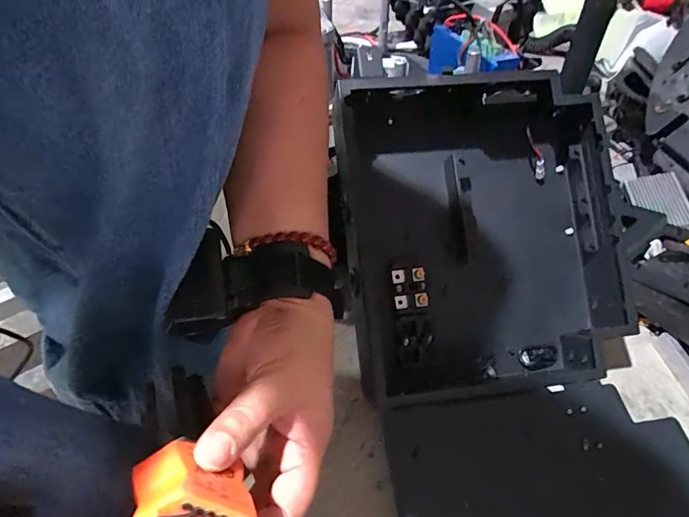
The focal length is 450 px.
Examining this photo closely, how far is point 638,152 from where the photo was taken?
85.3 cm

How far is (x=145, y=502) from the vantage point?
0.605 feet

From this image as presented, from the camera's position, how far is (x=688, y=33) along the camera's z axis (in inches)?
28.88

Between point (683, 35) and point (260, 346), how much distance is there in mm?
897

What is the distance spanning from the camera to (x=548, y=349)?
21.51 inches

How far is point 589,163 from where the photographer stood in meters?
0.523

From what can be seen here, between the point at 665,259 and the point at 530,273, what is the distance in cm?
24.9

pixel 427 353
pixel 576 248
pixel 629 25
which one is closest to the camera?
pixel 427 353

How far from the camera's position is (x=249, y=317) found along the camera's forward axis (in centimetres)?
27.6

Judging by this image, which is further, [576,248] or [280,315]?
[576,248]

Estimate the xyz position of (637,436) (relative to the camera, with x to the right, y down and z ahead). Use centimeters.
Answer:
(27.7, 16.9, 42.7)

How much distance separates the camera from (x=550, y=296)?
55.7cm

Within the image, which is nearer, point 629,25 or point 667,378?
point 667,378

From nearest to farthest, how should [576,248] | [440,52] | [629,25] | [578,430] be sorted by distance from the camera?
[578,430] < [576,248] < [440,52] < [629,25]

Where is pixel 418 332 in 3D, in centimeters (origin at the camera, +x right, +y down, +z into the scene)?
(8.2, 8.2, 50.1)

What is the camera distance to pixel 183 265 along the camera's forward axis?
260 mm

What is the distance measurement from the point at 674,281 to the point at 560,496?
37.2cm

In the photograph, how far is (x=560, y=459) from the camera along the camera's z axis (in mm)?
421

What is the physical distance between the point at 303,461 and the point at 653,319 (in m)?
0.560

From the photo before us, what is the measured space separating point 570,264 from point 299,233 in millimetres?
412

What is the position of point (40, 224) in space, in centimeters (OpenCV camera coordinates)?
(-16.8, -1.9, 25.0)

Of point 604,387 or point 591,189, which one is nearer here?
point 604,387

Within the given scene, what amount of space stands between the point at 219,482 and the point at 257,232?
14.5cm
